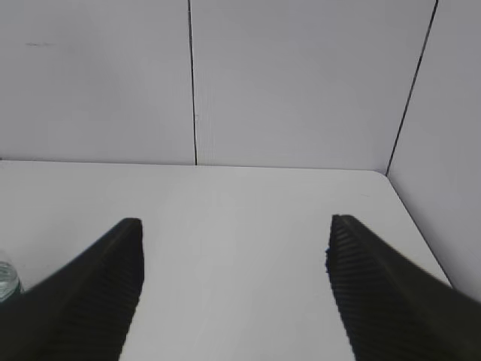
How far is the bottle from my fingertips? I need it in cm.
37.2cm

